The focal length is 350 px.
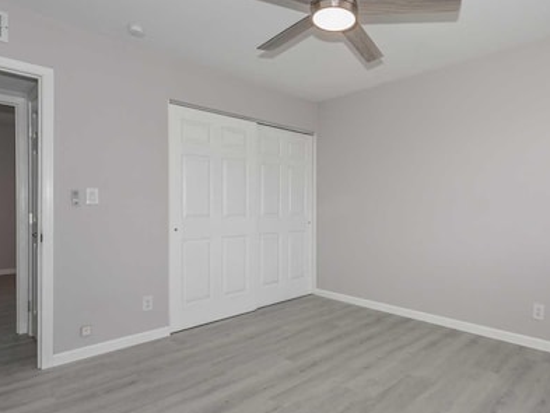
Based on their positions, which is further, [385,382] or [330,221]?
[330,221]

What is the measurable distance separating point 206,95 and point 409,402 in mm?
3255

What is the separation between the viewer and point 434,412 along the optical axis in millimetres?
1948

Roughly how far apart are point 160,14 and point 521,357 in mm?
3868

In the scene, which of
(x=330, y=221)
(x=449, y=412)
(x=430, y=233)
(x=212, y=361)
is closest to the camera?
(x=449, y=412)

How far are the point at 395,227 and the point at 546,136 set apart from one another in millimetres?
1743

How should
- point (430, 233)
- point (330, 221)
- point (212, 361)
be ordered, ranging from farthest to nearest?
point (330, 221), point (430, 233), point (212, 361)

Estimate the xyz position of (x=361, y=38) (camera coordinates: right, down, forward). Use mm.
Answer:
(559, -1051, 2122)

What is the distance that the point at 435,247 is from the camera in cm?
340

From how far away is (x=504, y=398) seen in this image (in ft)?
6.54

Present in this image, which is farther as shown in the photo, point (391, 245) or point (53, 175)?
point (391, 245)

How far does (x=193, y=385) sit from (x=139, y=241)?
1.42 meters

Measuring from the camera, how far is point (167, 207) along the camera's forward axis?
358cm

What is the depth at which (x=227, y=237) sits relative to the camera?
4.04m

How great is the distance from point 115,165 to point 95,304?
1153 mm

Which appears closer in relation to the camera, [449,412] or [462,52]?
[449,412]

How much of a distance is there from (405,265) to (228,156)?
90.3 inches

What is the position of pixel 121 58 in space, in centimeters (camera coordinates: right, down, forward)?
(-125, -127, 331)

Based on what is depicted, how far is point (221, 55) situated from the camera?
343 centimetres

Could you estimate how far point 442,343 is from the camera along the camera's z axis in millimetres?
2891

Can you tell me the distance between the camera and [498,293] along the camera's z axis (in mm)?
2874

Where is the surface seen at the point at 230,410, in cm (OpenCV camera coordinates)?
(-24, 122, 220)

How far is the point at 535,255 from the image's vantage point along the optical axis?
8.63 ft
